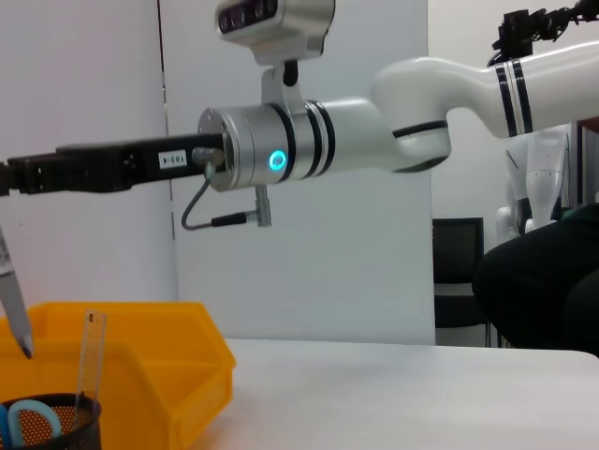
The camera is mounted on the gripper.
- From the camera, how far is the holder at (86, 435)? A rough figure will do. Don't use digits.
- three hundred thirty-one millimetres
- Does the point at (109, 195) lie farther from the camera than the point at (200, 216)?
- no
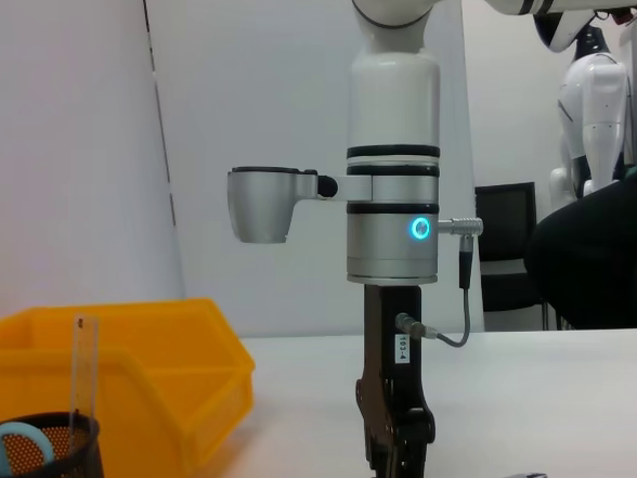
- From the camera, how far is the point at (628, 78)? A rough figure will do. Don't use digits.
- one thousand seven hundred seventy millimetres
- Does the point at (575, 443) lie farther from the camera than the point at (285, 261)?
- no
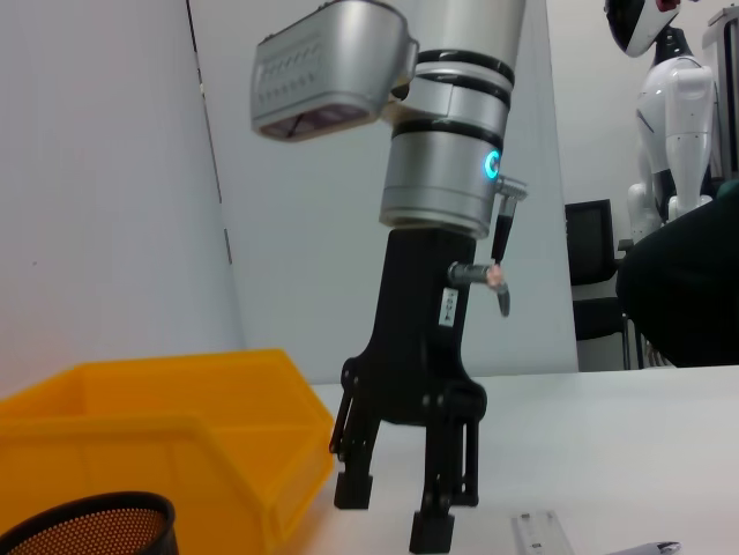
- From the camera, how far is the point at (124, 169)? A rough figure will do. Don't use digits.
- six hundred seventy-nine millimetres
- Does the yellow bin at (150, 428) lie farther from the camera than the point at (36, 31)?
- no
